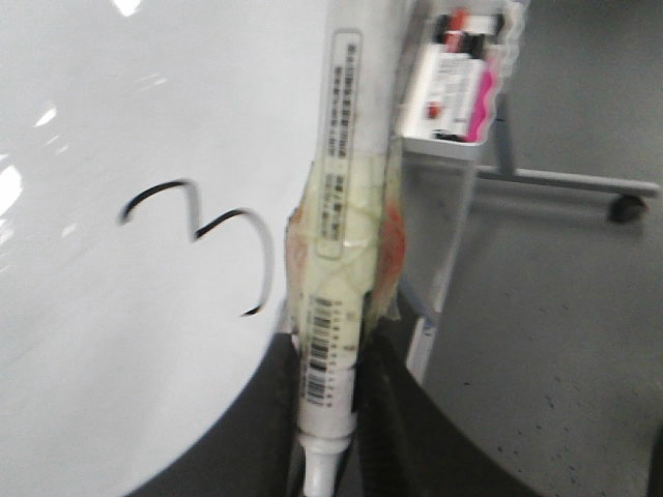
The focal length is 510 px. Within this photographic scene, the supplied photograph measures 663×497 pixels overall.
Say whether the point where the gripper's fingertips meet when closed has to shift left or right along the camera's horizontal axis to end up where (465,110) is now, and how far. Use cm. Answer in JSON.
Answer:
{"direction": "right", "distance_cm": 13.6}

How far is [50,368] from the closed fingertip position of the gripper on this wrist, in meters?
0.183

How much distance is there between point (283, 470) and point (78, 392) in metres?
0.212

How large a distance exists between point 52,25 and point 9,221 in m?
0.099

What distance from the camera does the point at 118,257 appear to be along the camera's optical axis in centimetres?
26.2

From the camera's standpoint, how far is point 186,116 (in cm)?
28.9

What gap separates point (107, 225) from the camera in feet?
0.853

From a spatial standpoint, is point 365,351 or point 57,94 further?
point 57,94

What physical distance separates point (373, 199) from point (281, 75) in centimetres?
25.2

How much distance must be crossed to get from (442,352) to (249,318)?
867 millimetres

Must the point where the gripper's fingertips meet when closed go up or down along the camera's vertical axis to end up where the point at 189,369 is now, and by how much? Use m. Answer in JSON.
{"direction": "down", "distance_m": 0.043}

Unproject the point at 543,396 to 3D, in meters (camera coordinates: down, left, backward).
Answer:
(0.323, -0.405, -0.987)

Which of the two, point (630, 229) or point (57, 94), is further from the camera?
point (630, 229)

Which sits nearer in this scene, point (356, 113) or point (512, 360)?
point (356, 113)

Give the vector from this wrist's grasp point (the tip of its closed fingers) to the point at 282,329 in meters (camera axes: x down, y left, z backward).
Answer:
(0.028, 0.029, -0.189)

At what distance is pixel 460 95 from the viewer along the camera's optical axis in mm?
530

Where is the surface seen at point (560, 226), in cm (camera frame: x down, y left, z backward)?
(-0.3, -50.7, -113.9)

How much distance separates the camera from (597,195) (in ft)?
3.744

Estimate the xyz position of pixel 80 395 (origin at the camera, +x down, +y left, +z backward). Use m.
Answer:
(0.080, 0.120, -0.246)

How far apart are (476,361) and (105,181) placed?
94.8 cm

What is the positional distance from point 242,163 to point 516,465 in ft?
2.904

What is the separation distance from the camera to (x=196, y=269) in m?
0.284

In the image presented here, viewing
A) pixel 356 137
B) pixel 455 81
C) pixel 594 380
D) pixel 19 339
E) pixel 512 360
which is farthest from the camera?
pixel 512 360

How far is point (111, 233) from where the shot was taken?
260 millimetres

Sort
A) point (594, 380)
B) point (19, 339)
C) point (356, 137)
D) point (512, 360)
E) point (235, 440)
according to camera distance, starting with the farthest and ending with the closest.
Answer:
point (512, 360), point (594, 380), point (19, 339), point (356, 137), point (235, 440)

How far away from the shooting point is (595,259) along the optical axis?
3.544ft

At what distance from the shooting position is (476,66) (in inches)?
21.32
